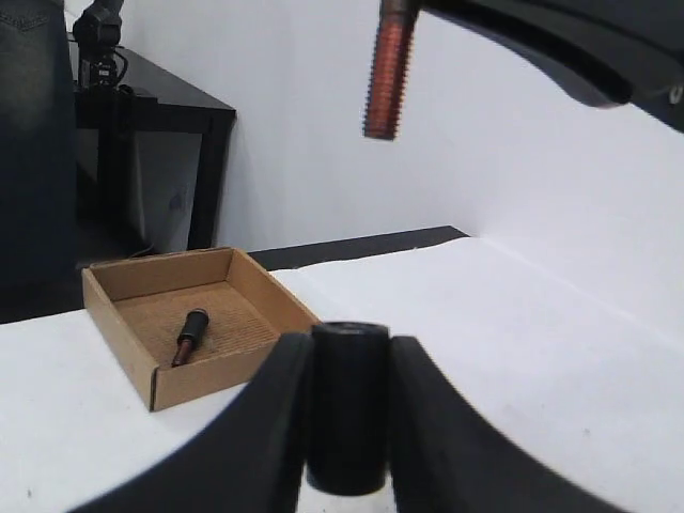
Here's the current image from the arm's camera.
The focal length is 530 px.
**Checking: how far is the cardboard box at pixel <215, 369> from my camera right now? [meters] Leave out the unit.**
0.407

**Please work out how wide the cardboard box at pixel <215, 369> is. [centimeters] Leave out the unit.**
15.9

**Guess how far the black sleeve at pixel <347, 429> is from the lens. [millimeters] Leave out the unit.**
106

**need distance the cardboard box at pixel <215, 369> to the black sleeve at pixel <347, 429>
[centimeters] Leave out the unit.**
32.4

